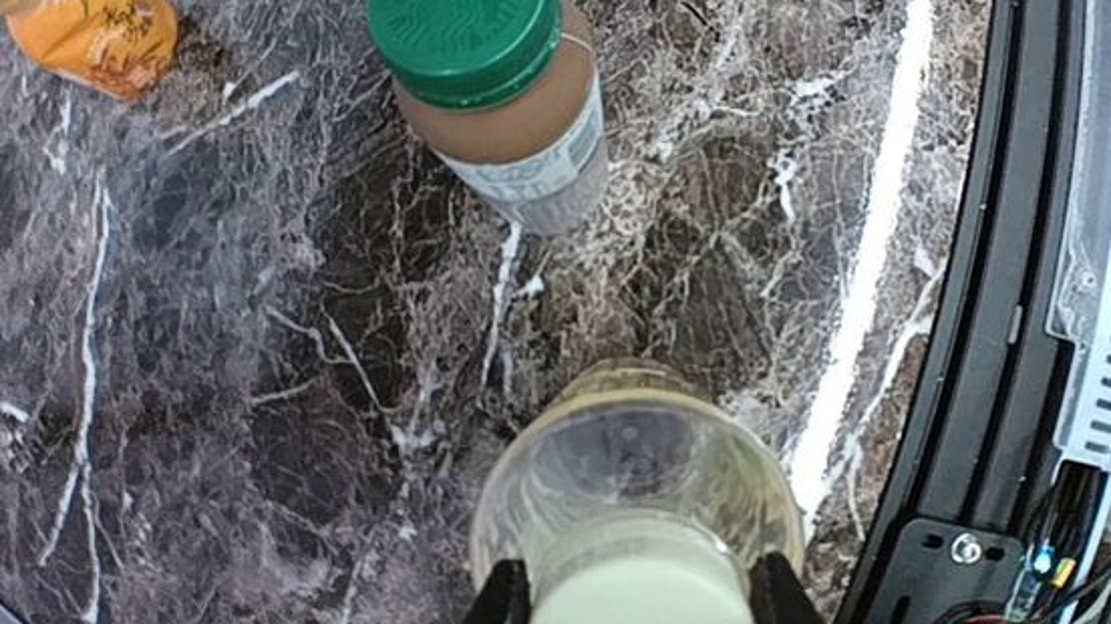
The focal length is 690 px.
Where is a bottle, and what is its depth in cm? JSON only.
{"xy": [490, 53], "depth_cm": 12.8}
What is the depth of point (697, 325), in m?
0.285
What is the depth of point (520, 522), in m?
0.107
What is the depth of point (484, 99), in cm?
13.8
